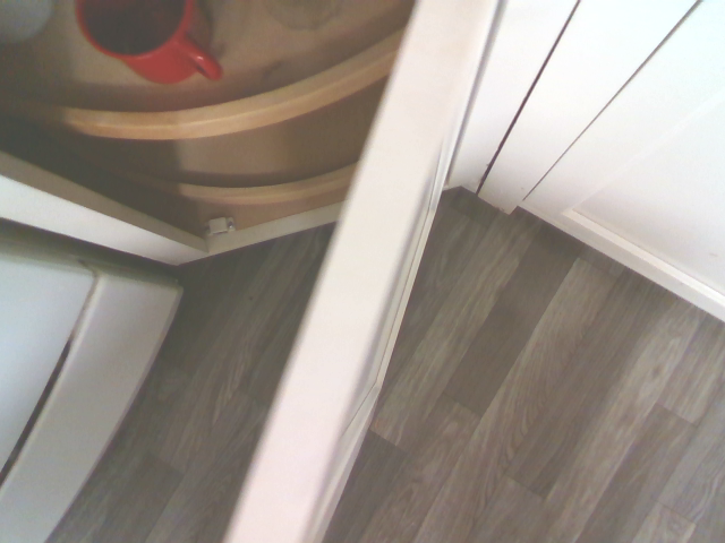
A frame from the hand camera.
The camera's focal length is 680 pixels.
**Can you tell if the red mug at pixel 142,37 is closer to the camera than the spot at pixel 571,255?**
yes

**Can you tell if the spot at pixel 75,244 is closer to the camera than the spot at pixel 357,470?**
yes

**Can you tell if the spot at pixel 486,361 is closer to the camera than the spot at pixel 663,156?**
no

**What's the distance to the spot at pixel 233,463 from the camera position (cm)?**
~100.9 centimetres

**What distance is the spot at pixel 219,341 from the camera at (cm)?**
~101.9 centimetres

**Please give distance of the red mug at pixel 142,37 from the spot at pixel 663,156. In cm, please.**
~44.6 centimetres

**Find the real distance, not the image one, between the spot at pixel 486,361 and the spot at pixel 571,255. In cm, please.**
~19.8 centimetres

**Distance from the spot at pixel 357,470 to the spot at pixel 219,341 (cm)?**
~27.7 centimetres

